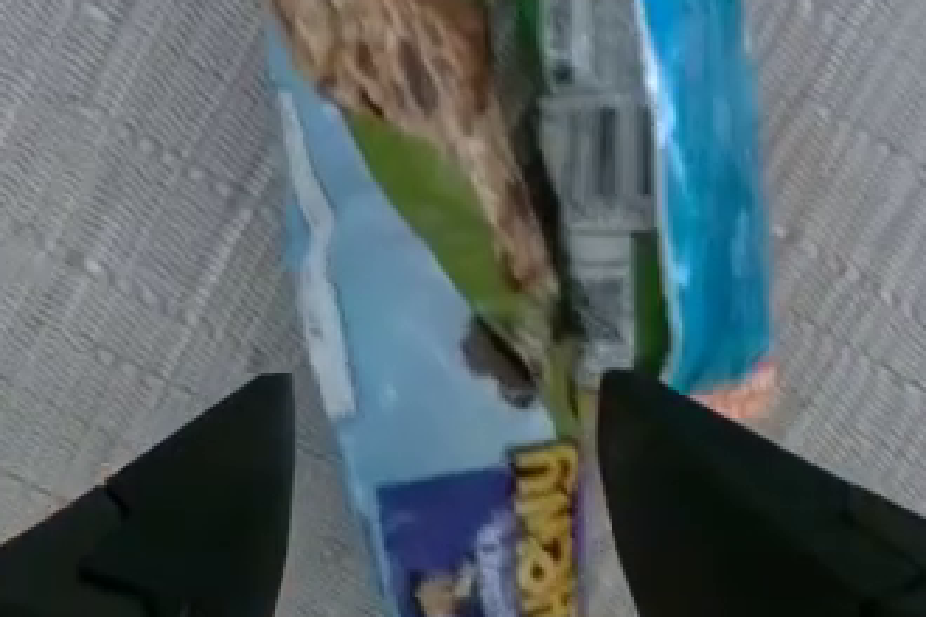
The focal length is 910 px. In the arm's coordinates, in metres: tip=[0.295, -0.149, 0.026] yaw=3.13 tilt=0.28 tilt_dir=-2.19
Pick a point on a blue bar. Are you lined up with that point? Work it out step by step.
Blue bar: at (408, 309)
Going straight down, the gripper lands at: (424, 380)
Offset right in the picture ≈ -0.002 m
Offset up in the picture ≈ 0.010 m
Picture right, in the arm's axes = (cos(yaw), sin(yaw)) = (cos(3.13), sin(3.13)) = (-1.000, 0.012)
Picture up, in the arm's axes = (-sin(yaw), cos(yaw)) = (-0.012, -1.000)
Move = offset right · picture right + offset up · picture up = -0.002 · (-1.000, 0.012) + 0.010 · (-0.012, -1.000) = (0.002, -0.010) m
Goal = tip + move = (0.295, -0.149) + (0.002, -0.010) = (0.297, -0.159) m
Distance to move = √(0.002² + (-0.010)²) = 0.010 m
Lined up (within 0.02 m)? 0.010 < 0.02, so yes
